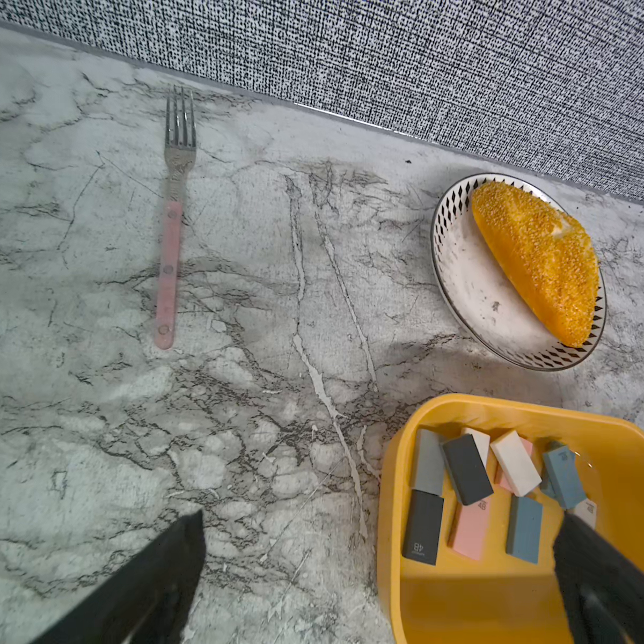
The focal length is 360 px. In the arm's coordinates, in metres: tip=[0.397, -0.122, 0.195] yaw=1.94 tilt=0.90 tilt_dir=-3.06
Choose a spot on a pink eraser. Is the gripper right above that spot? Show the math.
Pink eraser: pixel (473, 515)
Where the gripper would land: (286, 502)
Error right in the picture ≈ 0.141 m
Error up in the picture ≈ -0.010 m
Picture right, in the arm's axes = (cos(yaw), sin(yaw)) = (cos(1.94), sin(1.94)) = (-0.361, 0.933)
Picture up, in the arm's axes = (-sin(yaw), cos(yaw)) = (-0.933, -0.361)
Move = error right × picture right + error up × picture up = 0.141 × (-0.361, 0.933) + (-0.010) × (-0.933, -0.361) = (-0.042, 0.135) m
Goal = tip + move = (0.397, -0.122) + (-0.042, 0.135) = (0.355, 0.013) m
Length of the move = √((-0.042)² + 0.135²) = 0.141 m
Lined up (within 0.02 m)? 0.141 ≥ 0.02, so no
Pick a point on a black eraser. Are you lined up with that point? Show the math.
Black eraser: pixel (465, 466)
Where the gripper would land: (286, 502)
Error right in the picture ≈ 0.125 m
Error up in the picture ≈ 0.022 m
Picture right, in the arm's axes = (cos(yaw), sin(yaw)) = (cos(1.94), sin(1.94)) = (-0.361, 0.933)
Picture up, in the arm's axes = (-sin(yaw), cos(yaw)) = (-0.933, -0.361)
Move = error right × picture right + error up × picture up = 0.125 × (-0.361, 0.933) + 0.022 × (-0.933, -0.361) = (-0.066, 0.109) m
Goal = tip + move = (0.397, -0.122) + (-0.066, 0.109) = (0.331, -0.013) m
Length of the move = √((-0.066)² + 0.109²) = 0.127 m
Lined up (within 0.02 m)? 0.127 ≥ 0.02, so no
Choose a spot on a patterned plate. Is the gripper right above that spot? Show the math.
Patterned plate: pixel (490, 309)
Where the gripper would land: (286, 502)
Error right in the picture ≈ 0.183 m
Error up in the picture ≈ 0.160 m
Picture right, in the arm's axes = (cos(yaw), sin(yaw)) = (cos(1.94), sin(1.94)) = (-0.361, 0.933)
Picture up, in the arm's axes = (-sin(yaw), cos(yaw)) = (-0.933, -0.361)
Move = error right × picture right + error up × picture up = 0.183 × (-0.361, 0.933) + 0.160 × (-0.933, -0.361) = (-0.215, 0.113) m
Goal = tip + move = (0.397, -0.122) + (-0.215, 0.113) = (0.182, -0.009) m
Length of the move = √((-0.215)² + 0.113²) = 0.243 m
Lined up (within 0.02 m)? 0.243 ≥ 0.02, so no
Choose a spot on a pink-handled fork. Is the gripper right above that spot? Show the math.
Pink-handled fork: pixel (179, 151)
Where the gripper would land: (286, 502)
Error right in the picture ≈ -0.114 m
Error up in the picture ≈ 0.261 m
Picture right, in the arm's axes = (cos(yaw), sin(yaw)) = (cos(1.94), sin(1.94)) = (-0.361, 0.933)
Picture up, in the arm's axes = (-sin(yaw), cos(yaw)) = (-0.933, -0.361)
Move = error right × picture right + error up × picture up = -0.114 × (-0.361, 0.933) + 0.261 × (-0.933, -0.361) = (-0.202, -0.201) m
Goal = tip + move = (0.397, -0.122) + (-0.202, -0.201) = (0.195, -0.323) m
Length of the move = √((-0.202)² + (-0.201)²) = 0.285 m
Lined up (within 0.02 m)? 0.285 ≥ 0.02, so no
